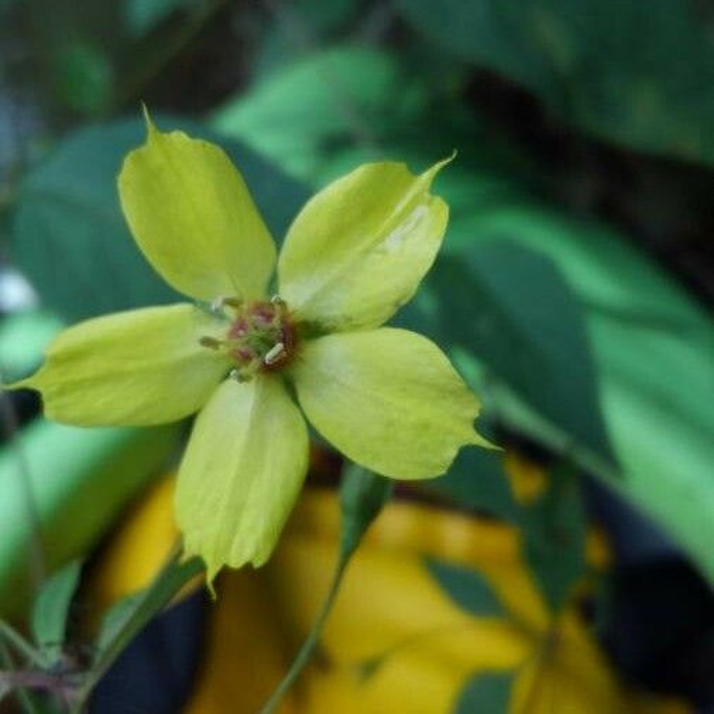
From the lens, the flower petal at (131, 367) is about 8.3cm away.
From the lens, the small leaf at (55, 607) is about 9.0cm away.
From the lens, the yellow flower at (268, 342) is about 8.6cm away.
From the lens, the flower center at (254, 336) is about 8.6cm away.
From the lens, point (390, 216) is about 8.1cm away.
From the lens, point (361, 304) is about 8.3cm away.
